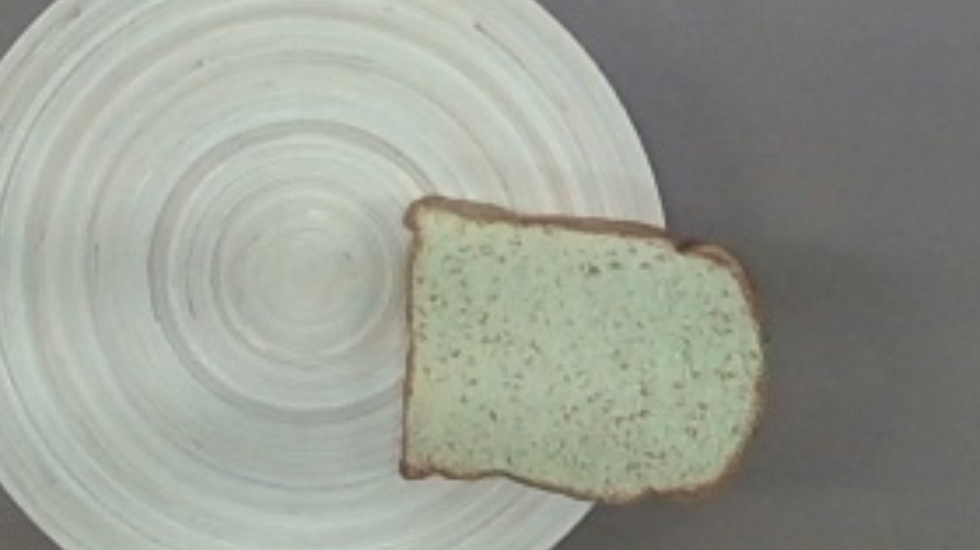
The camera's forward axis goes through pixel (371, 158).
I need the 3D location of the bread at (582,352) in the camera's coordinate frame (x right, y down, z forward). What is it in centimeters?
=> [8.2, 7.5, 52.7]
